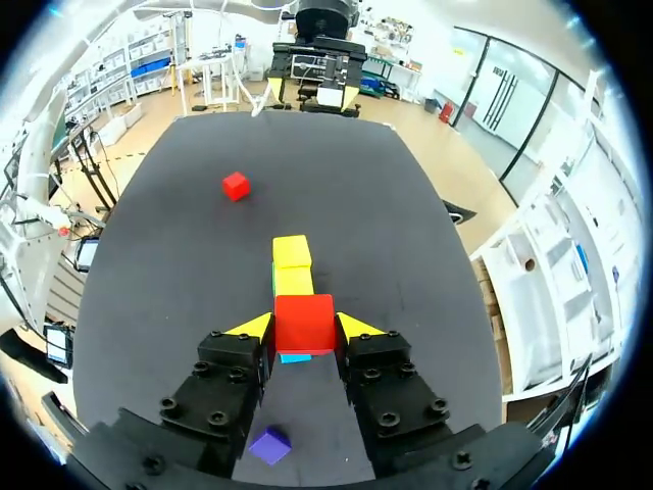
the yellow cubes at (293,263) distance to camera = 0.181 m
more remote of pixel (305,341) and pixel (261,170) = pixel (261,170)
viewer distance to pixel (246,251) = 0.281 m
